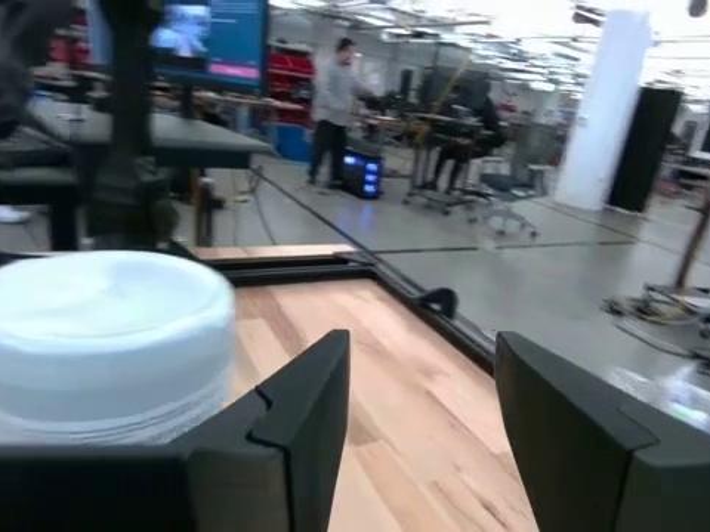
greater camera distance (point (540, 58), point (133, 101)): point (540, 58)
point (379, 104) camera depth (m): 5.55
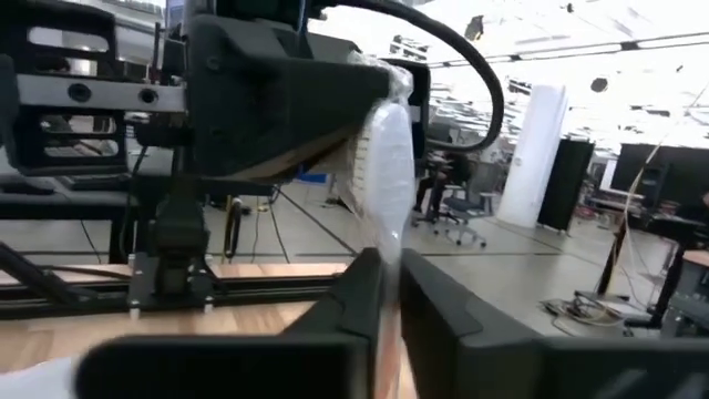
greater camera distance (point (651, 171), point (535, 42)): point (535, 42)
point (520, 279) camera depth (m): 3.67
